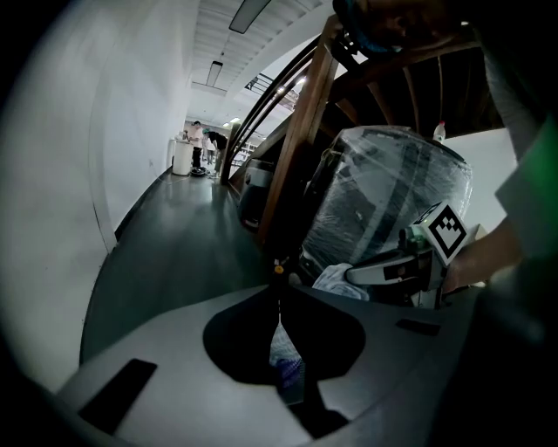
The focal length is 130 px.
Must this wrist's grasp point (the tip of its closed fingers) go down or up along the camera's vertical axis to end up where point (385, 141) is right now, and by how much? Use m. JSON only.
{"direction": "up", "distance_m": 0.379}

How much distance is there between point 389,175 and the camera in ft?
1.308

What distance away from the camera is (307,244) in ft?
2.402

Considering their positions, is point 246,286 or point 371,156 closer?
point 371,156

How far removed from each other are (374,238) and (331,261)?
0.753 feet

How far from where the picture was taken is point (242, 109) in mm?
3947

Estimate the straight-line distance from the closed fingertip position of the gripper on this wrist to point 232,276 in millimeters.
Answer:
798

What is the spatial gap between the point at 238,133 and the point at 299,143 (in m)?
1.706

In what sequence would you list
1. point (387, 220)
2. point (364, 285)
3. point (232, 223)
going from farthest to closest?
point (232, 223)
point (387, 220)
point (364, 285)

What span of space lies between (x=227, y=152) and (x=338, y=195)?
244.1 centimetres

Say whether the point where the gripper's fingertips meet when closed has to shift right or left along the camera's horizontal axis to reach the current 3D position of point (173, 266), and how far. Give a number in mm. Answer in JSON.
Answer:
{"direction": "left", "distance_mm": 653}

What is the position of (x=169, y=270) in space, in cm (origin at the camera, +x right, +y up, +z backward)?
(-64.7, -29.8, -65.2)

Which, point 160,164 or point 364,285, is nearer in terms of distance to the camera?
point 364,285

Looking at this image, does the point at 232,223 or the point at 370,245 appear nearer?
the point at 370,245

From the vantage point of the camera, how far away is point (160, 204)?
4.027ft

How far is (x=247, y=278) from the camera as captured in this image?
0.814 meters

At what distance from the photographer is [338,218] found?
580 millimetres

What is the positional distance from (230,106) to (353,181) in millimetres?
5416

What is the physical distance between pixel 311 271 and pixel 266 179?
2.868ft

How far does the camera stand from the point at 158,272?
1.972ft

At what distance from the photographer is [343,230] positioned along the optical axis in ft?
1.849

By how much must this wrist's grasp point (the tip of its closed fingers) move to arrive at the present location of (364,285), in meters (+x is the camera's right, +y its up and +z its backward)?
(0.120, -0.040, -0.049)

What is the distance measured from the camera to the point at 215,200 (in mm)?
1794

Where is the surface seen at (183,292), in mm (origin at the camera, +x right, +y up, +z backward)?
(-497, -382, -578)

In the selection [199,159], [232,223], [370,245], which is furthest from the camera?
[199,159]

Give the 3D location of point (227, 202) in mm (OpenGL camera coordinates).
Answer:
(-709, 284, -1857)

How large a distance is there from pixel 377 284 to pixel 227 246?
104.5 centimetres
